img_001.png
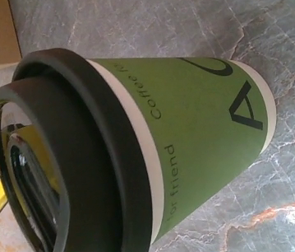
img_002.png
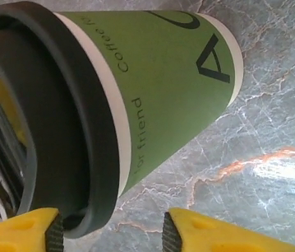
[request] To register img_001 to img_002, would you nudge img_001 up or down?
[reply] Up.
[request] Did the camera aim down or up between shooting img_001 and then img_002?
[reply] Down.
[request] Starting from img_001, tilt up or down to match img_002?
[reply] Down.
